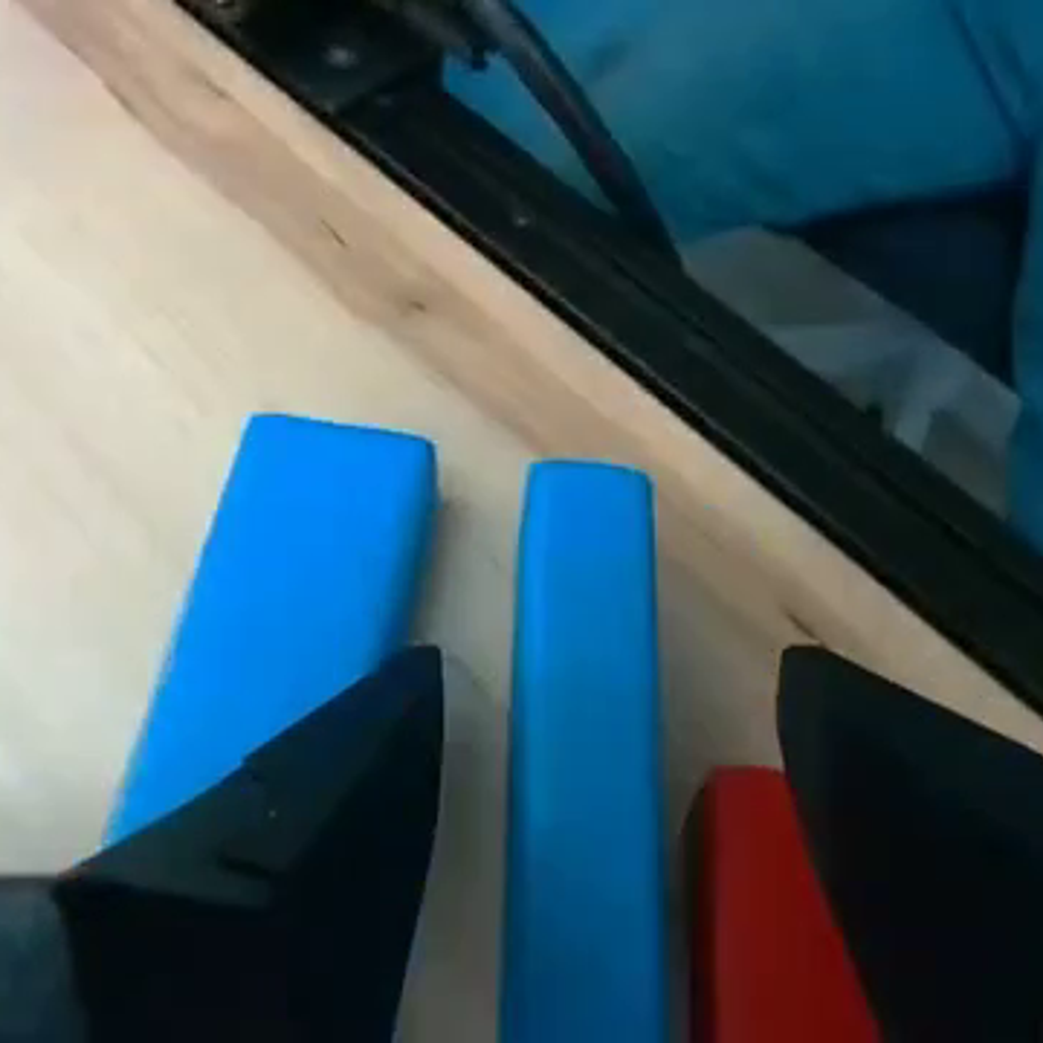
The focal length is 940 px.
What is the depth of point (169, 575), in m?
0.119
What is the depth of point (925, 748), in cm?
7.8
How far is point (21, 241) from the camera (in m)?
0.139
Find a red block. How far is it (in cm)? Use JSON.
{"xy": [766, 914], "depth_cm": 9.3}
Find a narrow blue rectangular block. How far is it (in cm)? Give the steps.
Location: (583, 737)
Endpoints: (511, 751), (659, 751)
Size in pixels = 659 - 511 = 148 px
Real size: about 1.6 cm
Depth = focal length * real size / size in pixels = 940 * 1.6 / 148 = 10.2 cm
